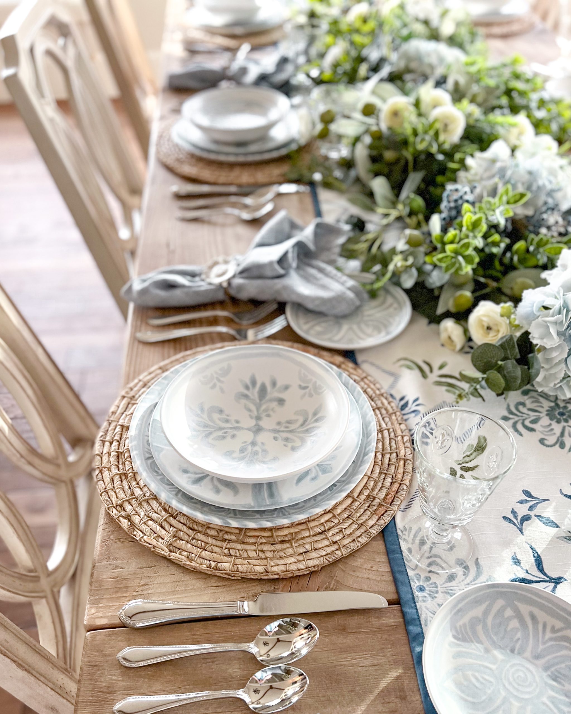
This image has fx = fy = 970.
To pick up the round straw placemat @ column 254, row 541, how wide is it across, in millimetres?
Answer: 309 mm
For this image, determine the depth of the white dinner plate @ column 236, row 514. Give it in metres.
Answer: 0.982 m
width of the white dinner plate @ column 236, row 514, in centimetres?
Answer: 24.0 cm
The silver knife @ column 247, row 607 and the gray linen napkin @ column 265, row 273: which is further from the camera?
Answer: the gray linen napkin
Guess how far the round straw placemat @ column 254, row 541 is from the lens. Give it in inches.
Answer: 38.0 in
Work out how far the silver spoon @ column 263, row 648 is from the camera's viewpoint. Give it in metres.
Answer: 0.893 m
